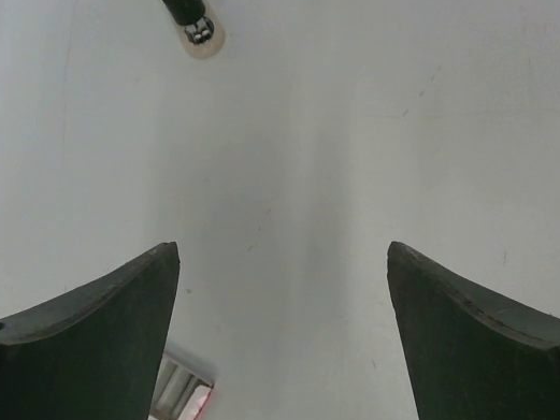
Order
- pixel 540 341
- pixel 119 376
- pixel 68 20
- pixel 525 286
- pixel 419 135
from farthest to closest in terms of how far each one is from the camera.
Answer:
pixel 68 20 → pixel 419 135 → pixel 525 286 → pixel 119 376 → pixel 540 341

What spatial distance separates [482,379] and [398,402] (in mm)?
226

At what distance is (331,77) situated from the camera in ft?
1.099

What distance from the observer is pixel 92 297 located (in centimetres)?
9.5

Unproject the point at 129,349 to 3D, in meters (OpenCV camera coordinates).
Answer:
(-0.038, 0.035, 0.105)

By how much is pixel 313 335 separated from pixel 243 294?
59 mm

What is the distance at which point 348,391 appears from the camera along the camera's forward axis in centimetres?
28.5

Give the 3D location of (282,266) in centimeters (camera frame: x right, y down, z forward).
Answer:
(0.1, 4.1, 31.0)

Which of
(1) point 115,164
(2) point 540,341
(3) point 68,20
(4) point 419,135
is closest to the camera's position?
(2) point 540,341

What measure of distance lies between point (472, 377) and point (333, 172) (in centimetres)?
24.5

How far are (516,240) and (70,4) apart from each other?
0.439m

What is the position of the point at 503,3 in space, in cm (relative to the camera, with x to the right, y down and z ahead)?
(17.8, -16.5, 32.5)

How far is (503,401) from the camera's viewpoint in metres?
0.071

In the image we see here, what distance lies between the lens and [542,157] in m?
0.296

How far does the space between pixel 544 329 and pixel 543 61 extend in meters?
0.313

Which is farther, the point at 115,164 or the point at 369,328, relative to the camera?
the point at 115,164

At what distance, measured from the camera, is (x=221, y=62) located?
35.4 cm

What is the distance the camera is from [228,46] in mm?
356

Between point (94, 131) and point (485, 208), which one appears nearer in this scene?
point (485, 208)

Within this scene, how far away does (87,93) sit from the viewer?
1.212ft

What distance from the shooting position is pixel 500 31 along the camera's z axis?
0.321 meters

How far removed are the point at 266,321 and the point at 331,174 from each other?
0.393 ft
